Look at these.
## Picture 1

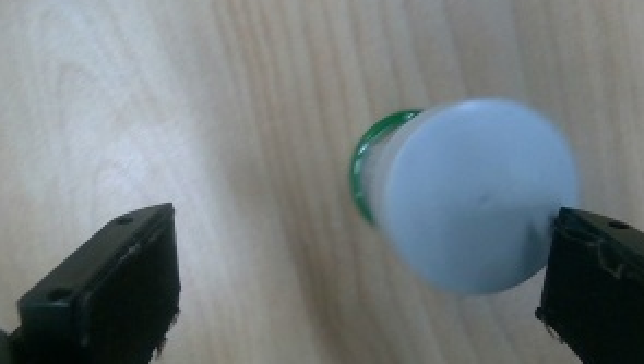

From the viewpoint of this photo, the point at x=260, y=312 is 5.9 inches away.
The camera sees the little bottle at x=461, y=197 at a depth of 3.7 inches.
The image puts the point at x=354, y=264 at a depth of 6.0 inches.
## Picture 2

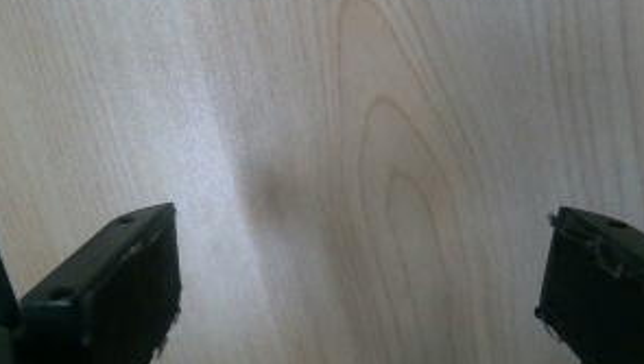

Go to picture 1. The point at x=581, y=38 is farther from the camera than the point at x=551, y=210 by 2.2 inches.
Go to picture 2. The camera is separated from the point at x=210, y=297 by 5.7 inches.
